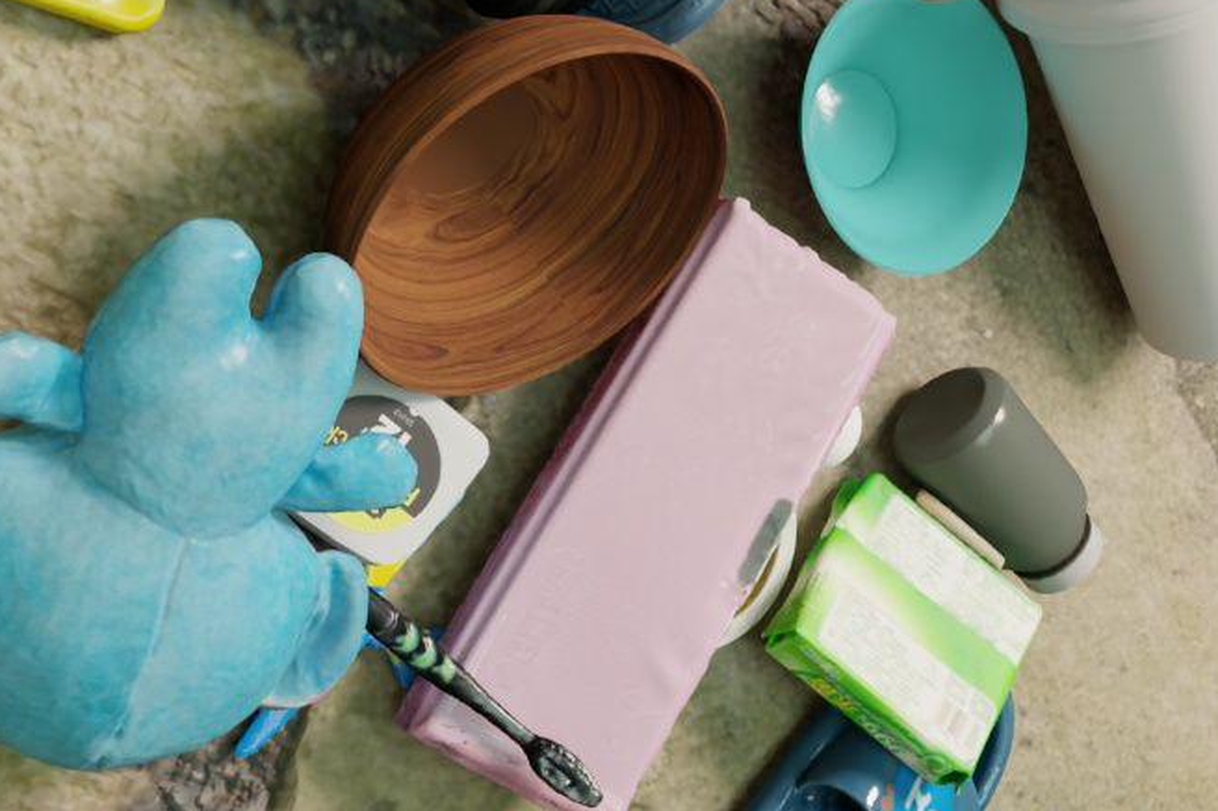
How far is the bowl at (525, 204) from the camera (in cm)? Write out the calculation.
Opposite edges: (327, 204), (717, 204)
True span ≈ 13.3 cm
Span in pixels = 717 - 327 = 390 px
Focal length ≈ 1700 px
Distance from the camera = focal length × true span / span in pixels = 1700 × 13.3 / 390 = 58.0 cm
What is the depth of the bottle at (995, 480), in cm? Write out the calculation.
Opposite edges: (916, 388), (1081, 580)
True span ≈ 11.4 cm
Span in pixels = √((1081 - 916)² + (580 - 388)²) = 253 px
Distance from the camera = focal length × true span / span in pixels = 1700 × 11.4 / 253 = 76.6 cm
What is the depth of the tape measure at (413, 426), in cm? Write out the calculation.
Opposite edges: (438, 397), (364, 564)
True span ≈ 6.4 cm
Span in pixels = √((438 - 364)² + (564 - 397)²) = 183 px
Distance from the camera = focal length × true span / span in pixels = 1700 × 6.4 / 183 = 59.5 cm
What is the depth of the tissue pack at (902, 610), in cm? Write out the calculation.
Opposite edges: (809, 553), (1003, 707)
True span ≈ 10.6 cm
Span in pixels = √((1003 - 809)² + (707 - 553)²) = 248 px
Distance from the camera = focal length × true span / span in pixels = 1700 × 10.6 / 248 = 72.7 cm
